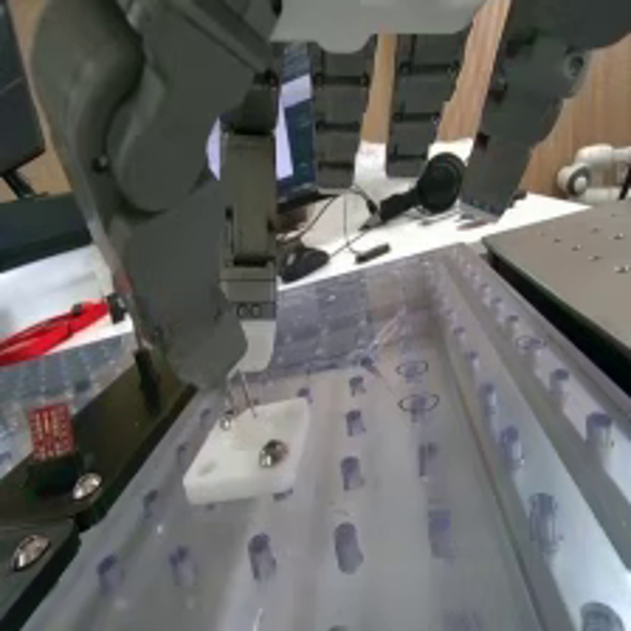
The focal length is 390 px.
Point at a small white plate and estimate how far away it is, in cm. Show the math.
Position in the image: (243, 477)
Edges: (193, 464), (304, 441)
Size in pixels = sqrt((304 - 193)^2 + (464 - 441)^2) = 113 px
Real size ≈ 4.1 cm
Depth = focal length * real size / size in pixels = 390 * 4.1 / 113 = 14.2 cm
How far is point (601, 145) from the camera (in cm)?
227.7
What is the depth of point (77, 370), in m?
0.345
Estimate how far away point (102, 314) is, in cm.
95.9
